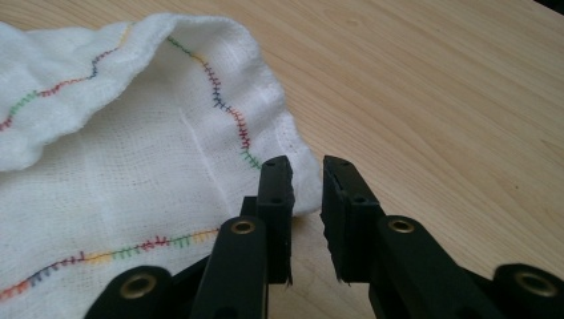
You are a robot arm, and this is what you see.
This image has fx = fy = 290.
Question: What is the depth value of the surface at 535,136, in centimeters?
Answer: 19.8

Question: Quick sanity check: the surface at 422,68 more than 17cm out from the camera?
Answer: Yes

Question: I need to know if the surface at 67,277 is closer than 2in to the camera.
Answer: No

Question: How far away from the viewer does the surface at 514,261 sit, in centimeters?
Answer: 15.1

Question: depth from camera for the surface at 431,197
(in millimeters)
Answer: 159

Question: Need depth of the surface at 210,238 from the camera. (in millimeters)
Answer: 106

